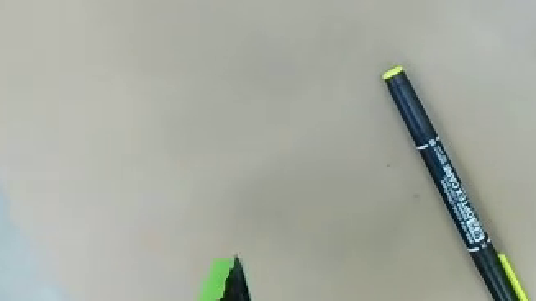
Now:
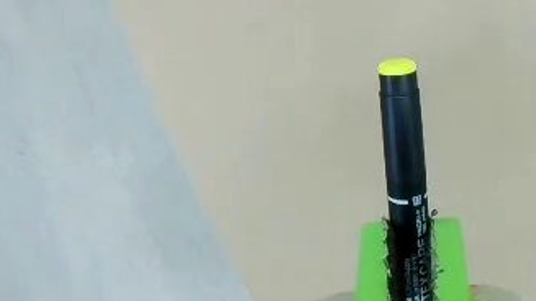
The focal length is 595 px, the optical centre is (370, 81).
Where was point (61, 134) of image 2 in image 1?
out of view
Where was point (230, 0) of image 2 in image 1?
[95, 65]
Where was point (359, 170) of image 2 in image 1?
[315, 299]
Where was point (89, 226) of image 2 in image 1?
out of view
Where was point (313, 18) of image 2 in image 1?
[218, 79]
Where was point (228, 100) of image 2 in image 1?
[111, 212]
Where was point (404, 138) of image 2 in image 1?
moved
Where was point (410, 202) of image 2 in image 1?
moved
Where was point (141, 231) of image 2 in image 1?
out of view
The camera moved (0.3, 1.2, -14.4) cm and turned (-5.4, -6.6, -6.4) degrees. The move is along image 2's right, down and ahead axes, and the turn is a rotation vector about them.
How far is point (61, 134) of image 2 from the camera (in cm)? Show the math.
Same point in image 1: out of view, so can't triangulate
Depth by eye ≈ 159.4 cm
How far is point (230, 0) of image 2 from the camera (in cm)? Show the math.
Same point in image 1: (95, 65)
Lens distortion: too large to triangulate
Depth by eye ≈ 42.3 cm
